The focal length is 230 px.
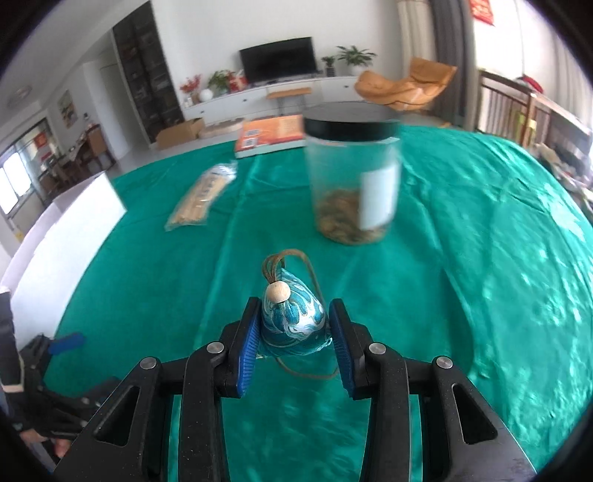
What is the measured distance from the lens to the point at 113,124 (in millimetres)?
2707

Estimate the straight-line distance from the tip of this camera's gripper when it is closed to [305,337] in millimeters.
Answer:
32

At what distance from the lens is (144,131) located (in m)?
2.613

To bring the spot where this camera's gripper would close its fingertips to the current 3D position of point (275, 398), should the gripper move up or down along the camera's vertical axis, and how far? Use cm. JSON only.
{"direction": "down", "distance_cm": 6.9}

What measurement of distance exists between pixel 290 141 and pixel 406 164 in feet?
0.669

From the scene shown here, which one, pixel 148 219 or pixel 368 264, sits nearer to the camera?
pixel 368 264

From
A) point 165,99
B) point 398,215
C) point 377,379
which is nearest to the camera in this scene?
point 377,379

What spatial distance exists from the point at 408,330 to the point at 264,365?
11.0 centimetres

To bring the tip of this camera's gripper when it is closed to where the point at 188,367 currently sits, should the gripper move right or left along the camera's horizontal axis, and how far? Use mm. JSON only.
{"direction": "left", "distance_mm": 36}

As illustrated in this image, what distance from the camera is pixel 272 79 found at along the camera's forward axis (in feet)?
7.182

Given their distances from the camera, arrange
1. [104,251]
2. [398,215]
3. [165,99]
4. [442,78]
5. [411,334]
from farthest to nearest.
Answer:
1. [165,99]
2. [442,78]
3. [104,251]
4. [398,215]
5. [411,334]

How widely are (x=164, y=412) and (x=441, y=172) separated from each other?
0.386 m

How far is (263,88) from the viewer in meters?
2.166

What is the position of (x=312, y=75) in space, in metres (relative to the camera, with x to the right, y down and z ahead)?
(0.217, -1.957, 2.116)

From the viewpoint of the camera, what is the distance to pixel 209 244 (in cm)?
25.0

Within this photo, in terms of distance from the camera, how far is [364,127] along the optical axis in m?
0.136

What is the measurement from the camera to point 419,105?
1369 mm

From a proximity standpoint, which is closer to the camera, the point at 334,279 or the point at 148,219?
the point at 334,279

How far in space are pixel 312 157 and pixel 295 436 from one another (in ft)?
0.683

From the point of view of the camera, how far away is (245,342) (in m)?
0.079

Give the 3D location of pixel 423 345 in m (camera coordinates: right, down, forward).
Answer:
(0.095, 0.073, 0.136)

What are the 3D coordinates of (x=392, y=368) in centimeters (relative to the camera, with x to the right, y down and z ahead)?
(3.2, 4.0, 6.2)

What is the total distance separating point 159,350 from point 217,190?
8.94 inches

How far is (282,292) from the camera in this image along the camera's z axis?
10.2 centimetres

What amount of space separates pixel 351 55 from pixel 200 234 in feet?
8.916

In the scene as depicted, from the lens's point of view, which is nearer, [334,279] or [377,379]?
[377,379]

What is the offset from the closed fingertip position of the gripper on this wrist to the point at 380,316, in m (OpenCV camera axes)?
(0.065, 0.018, 0.031)
